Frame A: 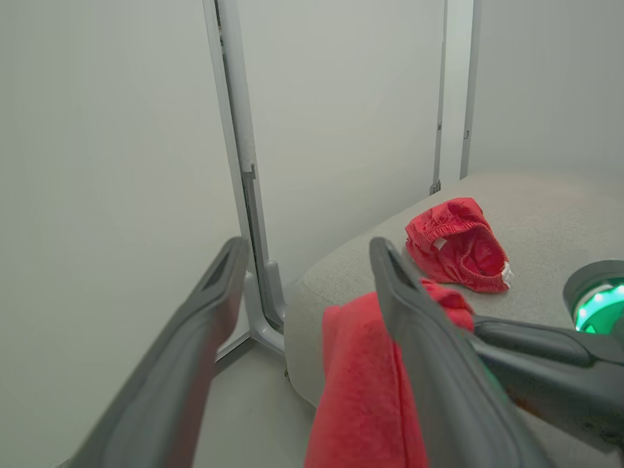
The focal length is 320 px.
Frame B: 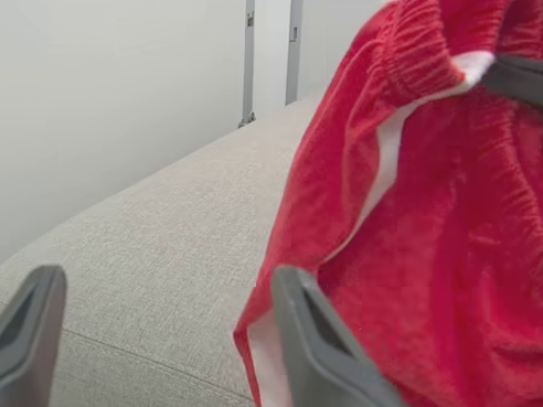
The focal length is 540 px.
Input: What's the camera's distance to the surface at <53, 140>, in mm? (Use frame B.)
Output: I'd say 857 millimetres.
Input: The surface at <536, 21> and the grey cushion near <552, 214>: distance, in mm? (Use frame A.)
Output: Roughly 794 millimetres.
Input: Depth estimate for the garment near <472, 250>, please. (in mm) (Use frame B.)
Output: That's 195 millimetres.
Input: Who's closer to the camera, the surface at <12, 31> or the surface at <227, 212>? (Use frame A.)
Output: It's the surface at <12, 31>.
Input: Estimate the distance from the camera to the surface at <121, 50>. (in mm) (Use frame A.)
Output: I'd estimate 491 millimetres.
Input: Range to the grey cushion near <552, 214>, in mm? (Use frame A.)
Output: Depth: 646 millimetres.
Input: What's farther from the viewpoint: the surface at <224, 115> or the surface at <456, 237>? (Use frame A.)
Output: The surface at <224, 115> is farther.
